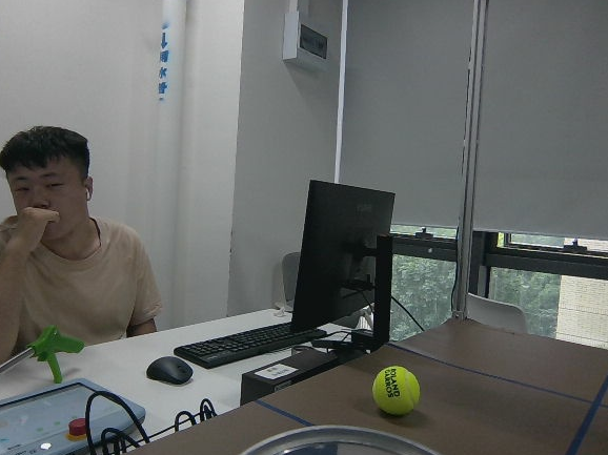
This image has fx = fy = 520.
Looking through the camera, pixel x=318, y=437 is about 0.64 meters away.
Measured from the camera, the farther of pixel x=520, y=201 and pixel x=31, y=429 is pixel x=520, y=201.
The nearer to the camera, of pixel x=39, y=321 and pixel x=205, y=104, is pixel x=39, y=321.
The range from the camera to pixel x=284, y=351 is 1.33 meters.
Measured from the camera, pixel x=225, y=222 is 2.07 meters away.
